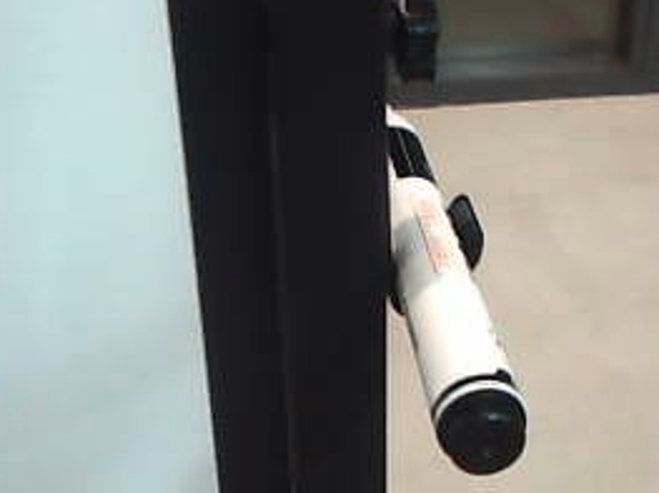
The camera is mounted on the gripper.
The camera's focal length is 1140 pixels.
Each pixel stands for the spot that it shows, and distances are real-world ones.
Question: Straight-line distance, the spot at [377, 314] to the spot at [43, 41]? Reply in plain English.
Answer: It comes to 8.0 centimetres.

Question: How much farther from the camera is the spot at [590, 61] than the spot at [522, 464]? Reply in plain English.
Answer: Roughly 67.2 centimetres farther from the camera.

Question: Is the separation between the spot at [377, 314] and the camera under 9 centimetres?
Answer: No.

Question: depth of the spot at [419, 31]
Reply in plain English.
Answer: Somewhere near 20.2 centimetres.

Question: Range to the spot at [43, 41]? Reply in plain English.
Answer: Depth: 20.3 centimetres.

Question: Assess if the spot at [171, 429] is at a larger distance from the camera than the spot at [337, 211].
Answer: Yes.

